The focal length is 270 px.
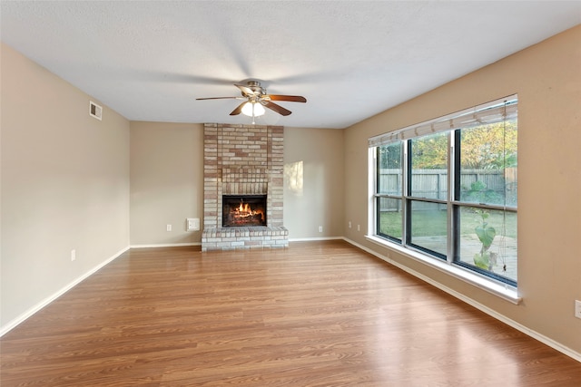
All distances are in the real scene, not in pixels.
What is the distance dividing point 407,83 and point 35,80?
371 cm

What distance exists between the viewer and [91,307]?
8.79ft

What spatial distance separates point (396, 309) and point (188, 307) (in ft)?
6.65

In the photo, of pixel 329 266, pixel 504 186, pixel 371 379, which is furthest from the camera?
pixel 329 266

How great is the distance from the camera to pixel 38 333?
2.22 metres

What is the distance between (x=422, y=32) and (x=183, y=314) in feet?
10.1

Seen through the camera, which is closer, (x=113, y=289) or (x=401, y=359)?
(x=401, y=359)

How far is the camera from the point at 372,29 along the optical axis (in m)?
1.99

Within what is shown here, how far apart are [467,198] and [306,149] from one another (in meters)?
3.30

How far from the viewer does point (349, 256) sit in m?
4.51

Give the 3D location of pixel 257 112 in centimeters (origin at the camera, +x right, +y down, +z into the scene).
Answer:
(-39, -95, 322)

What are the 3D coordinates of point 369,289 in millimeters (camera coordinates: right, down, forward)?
(914, 1107, 3162)

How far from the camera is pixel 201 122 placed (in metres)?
5.15

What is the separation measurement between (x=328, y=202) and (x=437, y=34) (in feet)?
13.1

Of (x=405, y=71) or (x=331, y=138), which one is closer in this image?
(x=405, y=71)

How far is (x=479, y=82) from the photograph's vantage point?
2.65m

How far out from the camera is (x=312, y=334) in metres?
2.22

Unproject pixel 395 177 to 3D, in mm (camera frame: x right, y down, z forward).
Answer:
(1640, -256, 4297)

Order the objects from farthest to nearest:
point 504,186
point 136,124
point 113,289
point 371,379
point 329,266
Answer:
1. point 136,124
2. point 329,266
3. point 113,289
4. point 504,186
5. point 371,379

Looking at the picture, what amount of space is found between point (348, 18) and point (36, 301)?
3.64 metres

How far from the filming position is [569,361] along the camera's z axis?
190cm

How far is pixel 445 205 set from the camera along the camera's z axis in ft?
10.7

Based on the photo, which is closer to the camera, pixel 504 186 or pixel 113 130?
pixel 504 186
